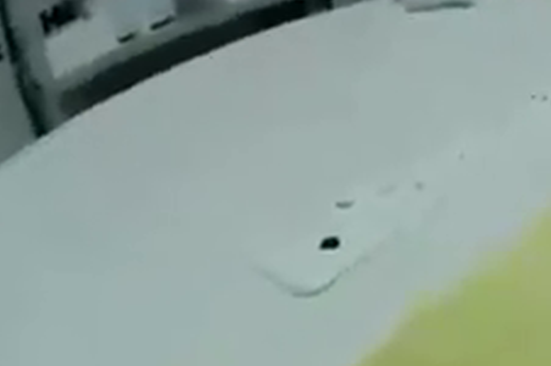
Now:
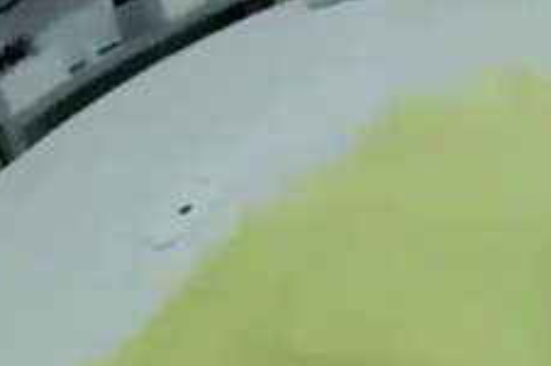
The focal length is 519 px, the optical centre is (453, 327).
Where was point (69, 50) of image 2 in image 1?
[121, 18]
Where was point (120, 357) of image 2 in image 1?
out of view
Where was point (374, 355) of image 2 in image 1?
out of view
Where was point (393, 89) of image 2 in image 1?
out of view
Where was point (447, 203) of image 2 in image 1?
out of view
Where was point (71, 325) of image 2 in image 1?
out of view
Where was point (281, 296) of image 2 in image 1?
out of view
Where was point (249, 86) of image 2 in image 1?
[366, 89]
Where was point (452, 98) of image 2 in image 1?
out of view
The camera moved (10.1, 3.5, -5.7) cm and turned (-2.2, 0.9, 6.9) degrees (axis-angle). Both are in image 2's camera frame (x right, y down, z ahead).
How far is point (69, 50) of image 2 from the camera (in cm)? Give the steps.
Match in image 1: (121, 18)
Lens distortion: too large to triangulate
Depth by eye ≈ 137.6 cm
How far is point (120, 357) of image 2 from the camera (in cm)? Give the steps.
Match in image 1: out of view, so can't triangulate
Depth by eye ≈ 20.6 cm
